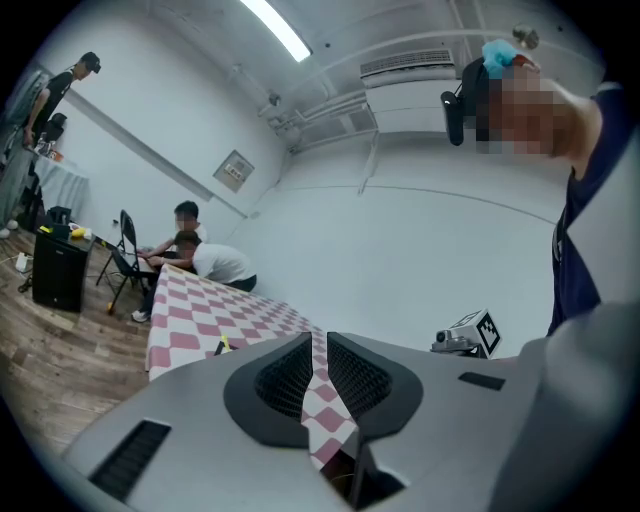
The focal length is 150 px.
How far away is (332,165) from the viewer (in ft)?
5.999

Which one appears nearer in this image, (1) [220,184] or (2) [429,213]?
(2) [429,213]

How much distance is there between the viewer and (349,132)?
181.4 centimetres

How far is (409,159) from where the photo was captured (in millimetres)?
1277

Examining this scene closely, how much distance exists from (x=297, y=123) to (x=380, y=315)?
9.167 feet

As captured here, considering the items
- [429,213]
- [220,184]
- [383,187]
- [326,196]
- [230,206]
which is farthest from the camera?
[230,206]

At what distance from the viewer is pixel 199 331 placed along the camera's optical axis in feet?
1.205

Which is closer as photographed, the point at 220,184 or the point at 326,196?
the point at 326,196

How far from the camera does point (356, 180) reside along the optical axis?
149.6 centimetres

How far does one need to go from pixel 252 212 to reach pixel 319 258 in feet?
5.725

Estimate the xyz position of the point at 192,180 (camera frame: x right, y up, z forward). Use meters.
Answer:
(-1.858, 1.131, 1.692)

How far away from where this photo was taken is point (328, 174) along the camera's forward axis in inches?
70.56

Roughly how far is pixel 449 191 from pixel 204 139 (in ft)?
9.922

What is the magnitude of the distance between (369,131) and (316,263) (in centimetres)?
185.4

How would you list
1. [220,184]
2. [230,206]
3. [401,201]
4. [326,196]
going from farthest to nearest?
[230,206] > [220,184] > [326,196] > [401,201]

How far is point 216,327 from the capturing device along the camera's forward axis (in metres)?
0.444

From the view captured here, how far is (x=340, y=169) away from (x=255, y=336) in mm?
1906

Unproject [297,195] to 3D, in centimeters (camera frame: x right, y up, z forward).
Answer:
(-29.0, 83.4, 193.9)

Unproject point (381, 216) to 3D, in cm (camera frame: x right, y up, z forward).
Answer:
(52.2, 34.2, 118.8)

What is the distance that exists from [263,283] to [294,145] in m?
2.490

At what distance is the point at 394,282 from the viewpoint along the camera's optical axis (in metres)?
0.950

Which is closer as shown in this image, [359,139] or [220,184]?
[359,139]

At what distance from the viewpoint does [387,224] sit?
113.4cm
